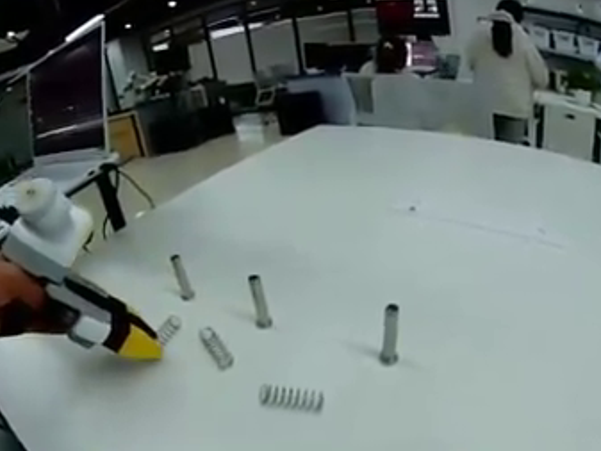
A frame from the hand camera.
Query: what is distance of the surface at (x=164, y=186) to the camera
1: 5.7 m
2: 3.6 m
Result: 2
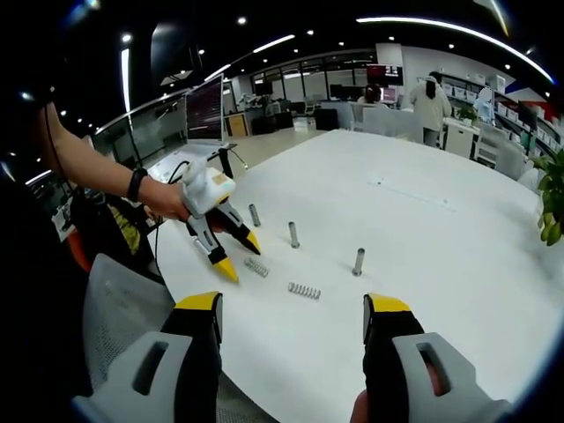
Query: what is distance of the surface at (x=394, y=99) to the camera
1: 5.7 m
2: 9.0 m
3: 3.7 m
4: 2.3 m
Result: 4
